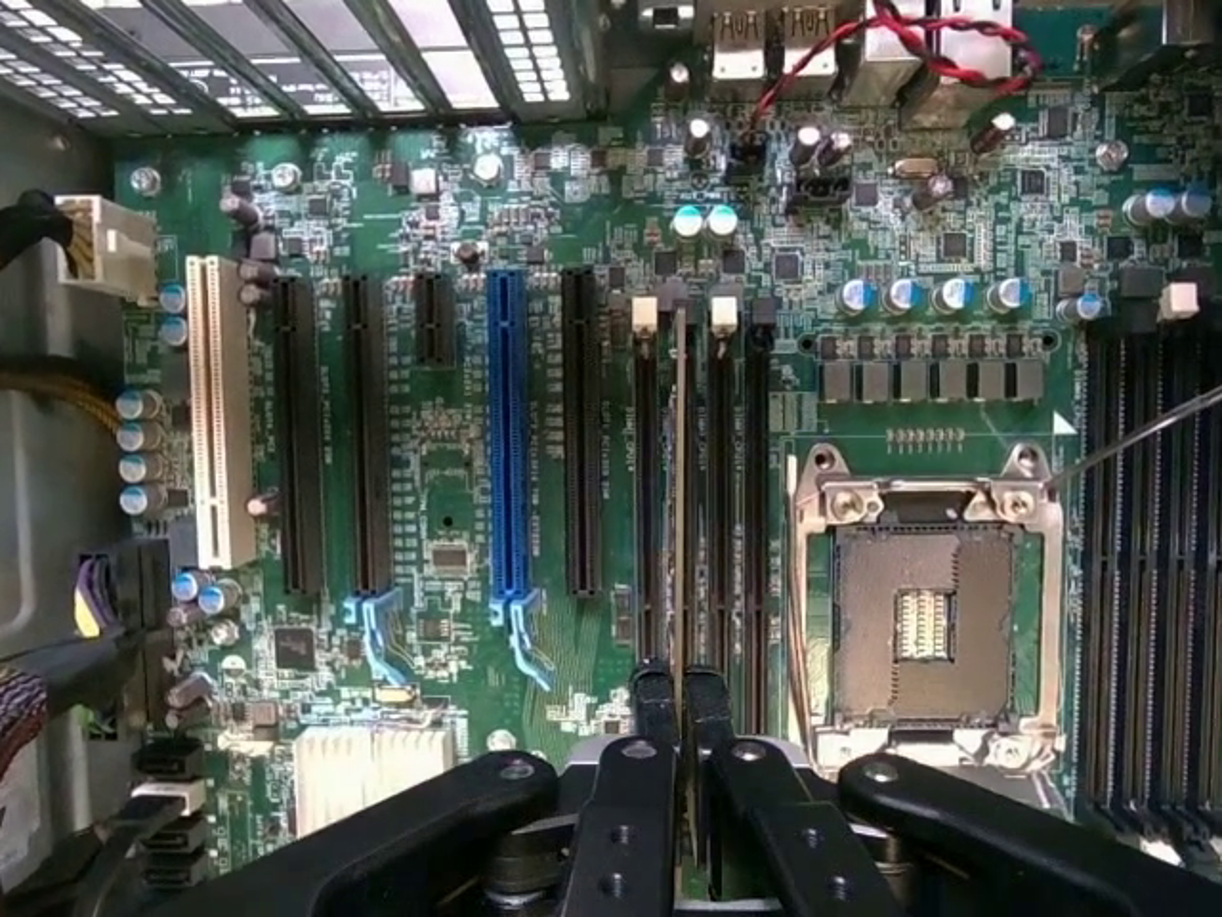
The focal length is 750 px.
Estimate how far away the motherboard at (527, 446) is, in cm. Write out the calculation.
Physical span: about 27.1 cm
Endpoints: (125, 474), (1087, 409)
Apparent span = sqrt((1087 - 125)^2 + (474 - 409)^2) = 964 px
Distance from the camera = focal length * physical span / apparent span = 750 * 27.1 / 964 = 21.1 cm
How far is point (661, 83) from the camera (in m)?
0.207
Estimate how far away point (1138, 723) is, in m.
0.208
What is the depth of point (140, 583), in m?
0.208
